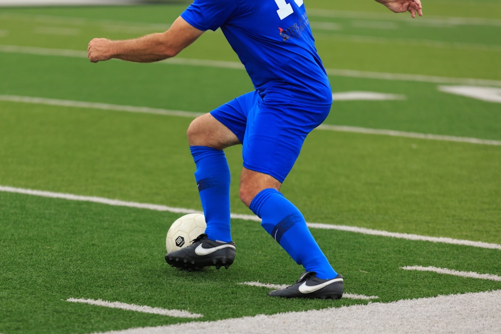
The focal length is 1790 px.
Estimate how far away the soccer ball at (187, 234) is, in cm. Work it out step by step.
Edge pixels: (165, 238), (206, 223)
Actual size ≈ 25.9 cm
Apparent size = √((206 - 165)² + (238 - 223)²) = 44 px
Depth = focal length × actual size / apparent size = 1790 × 25.9 / 44 = 1053.7 cm
